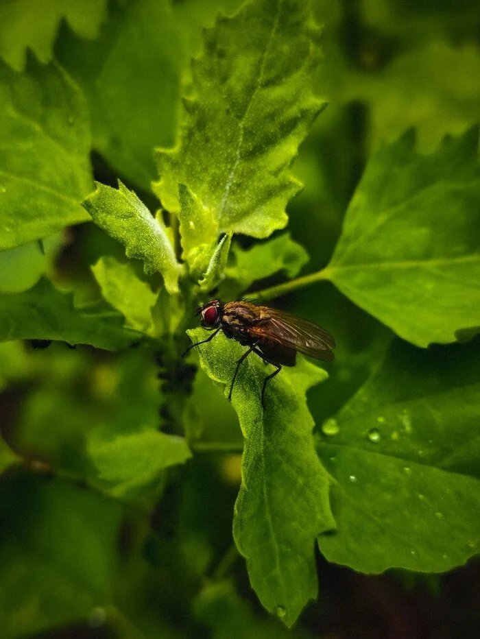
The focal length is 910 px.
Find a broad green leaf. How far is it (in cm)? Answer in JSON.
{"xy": [275, 476], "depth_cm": 5.0}
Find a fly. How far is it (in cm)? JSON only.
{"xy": [265, 334], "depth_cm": 5.3}
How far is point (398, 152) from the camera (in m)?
0.06
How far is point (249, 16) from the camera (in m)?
0.05
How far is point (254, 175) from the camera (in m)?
0.05
